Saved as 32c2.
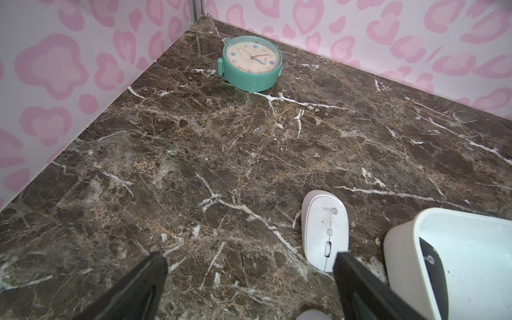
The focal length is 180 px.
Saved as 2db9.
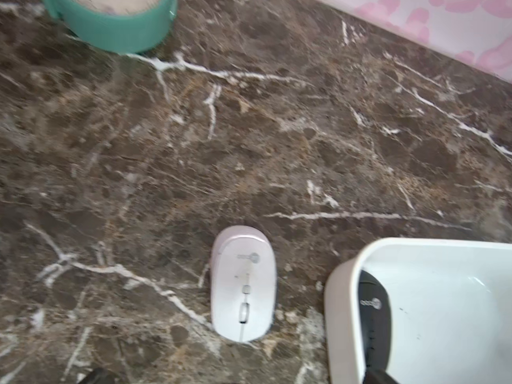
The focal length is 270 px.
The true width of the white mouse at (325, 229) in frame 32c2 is 6.1 centimeters.
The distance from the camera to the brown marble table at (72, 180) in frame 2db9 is 24.6 centimeters.
